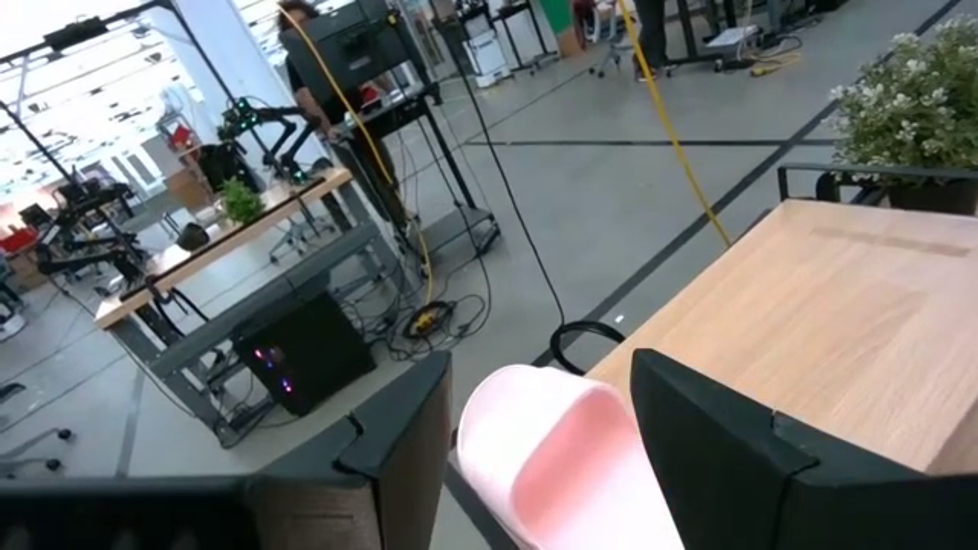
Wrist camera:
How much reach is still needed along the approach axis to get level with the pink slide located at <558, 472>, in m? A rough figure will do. 0.12 m
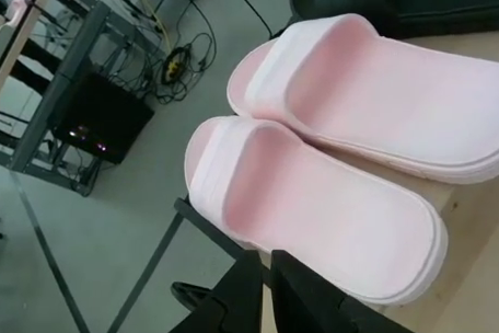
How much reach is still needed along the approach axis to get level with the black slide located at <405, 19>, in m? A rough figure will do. 0.19 m
